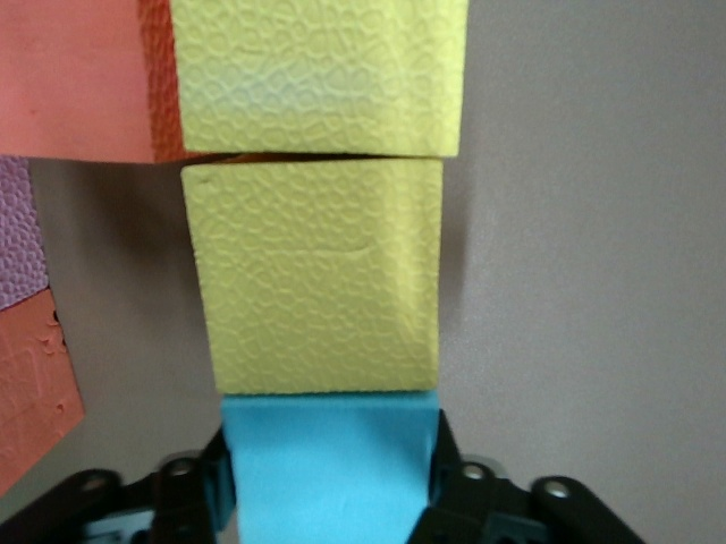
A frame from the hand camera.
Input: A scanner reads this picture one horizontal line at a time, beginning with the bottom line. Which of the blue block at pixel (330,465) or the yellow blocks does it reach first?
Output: The blue block
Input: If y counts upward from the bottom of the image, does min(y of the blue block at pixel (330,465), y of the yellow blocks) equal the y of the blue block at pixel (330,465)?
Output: Yes
